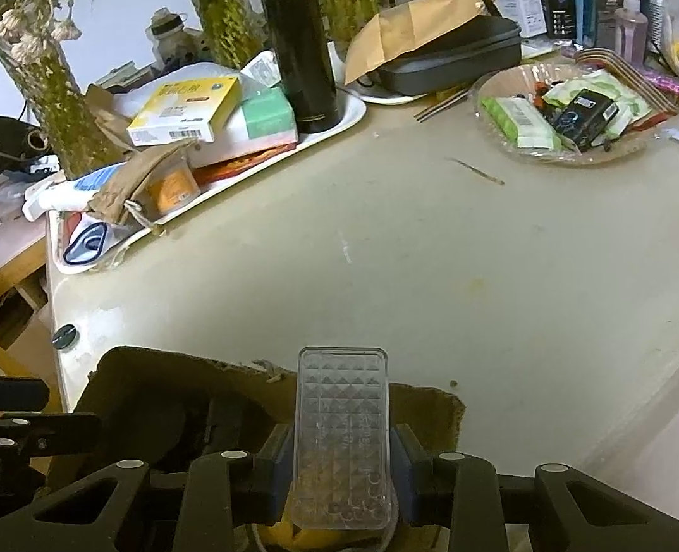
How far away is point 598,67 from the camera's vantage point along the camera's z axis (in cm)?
53.8

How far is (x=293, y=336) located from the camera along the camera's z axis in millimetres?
377

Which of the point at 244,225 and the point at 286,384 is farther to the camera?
the point at 244,225

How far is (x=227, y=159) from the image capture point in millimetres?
549

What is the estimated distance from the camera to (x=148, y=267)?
476mm

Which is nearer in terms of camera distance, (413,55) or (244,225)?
(244,225)

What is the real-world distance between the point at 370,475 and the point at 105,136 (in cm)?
63.1

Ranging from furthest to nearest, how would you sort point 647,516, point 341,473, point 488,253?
point 488,253 → point 341,473 → point 647,516

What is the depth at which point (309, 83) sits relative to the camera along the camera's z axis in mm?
543

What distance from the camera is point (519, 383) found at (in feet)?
1.013

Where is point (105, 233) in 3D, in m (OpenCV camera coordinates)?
(-0.239, -0.048, 0.445)

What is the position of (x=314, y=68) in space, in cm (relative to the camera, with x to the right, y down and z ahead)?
(-3.0, -25.0, 53.1)

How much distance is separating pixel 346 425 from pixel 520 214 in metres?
0.353

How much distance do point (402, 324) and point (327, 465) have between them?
246 millimetres

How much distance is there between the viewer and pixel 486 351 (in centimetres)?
33.2

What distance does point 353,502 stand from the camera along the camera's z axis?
118 millimetres

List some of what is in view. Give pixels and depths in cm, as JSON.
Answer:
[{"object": "cardboard box", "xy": [431, 409], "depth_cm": 24.0}]

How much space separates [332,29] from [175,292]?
0.535 metres
